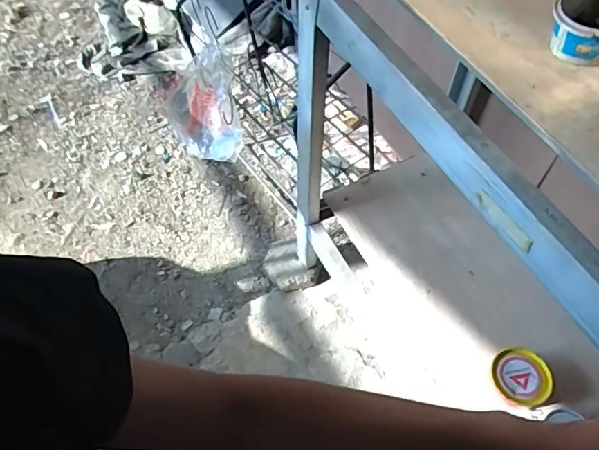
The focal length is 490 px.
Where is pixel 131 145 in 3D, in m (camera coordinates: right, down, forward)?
(-0.767, -0.361, 2.249)

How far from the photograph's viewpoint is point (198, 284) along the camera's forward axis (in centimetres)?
182.1

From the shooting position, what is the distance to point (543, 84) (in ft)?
2.15

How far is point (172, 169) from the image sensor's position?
7.088 feet

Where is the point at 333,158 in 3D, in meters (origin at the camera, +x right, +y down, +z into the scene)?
(0.137, -0.264, 1.975)

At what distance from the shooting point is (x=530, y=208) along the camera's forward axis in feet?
1.99

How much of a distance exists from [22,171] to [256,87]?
1.10 metres

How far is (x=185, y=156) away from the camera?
2.16 meters

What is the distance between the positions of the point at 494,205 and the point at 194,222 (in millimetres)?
1508

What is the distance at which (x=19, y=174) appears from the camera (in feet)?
7.06

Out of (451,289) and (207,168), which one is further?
(207,168)

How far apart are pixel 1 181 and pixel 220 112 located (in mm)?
1186

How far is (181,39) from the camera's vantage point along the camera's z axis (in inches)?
102.98

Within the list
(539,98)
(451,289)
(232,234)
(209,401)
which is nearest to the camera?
(209,401)

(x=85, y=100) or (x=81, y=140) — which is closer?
(x=81, y=140)

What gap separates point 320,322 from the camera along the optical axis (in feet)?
5.45

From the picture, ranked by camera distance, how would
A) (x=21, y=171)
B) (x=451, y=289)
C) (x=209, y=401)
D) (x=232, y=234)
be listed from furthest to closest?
(x=21, y=171) > (x=232, y=234) > (x=451, y=289) > (x=209, y=401)

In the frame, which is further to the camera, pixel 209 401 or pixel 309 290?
pixel 309 290

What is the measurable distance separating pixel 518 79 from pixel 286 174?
1380 millimetres

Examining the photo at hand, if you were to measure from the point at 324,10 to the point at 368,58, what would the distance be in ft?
0.53

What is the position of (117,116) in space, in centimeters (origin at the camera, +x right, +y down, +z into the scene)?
(-86.7, -51.5, 234.8)

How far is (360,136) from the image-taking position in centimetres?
196.9

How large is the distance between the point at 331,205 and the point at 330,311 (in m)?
0.38
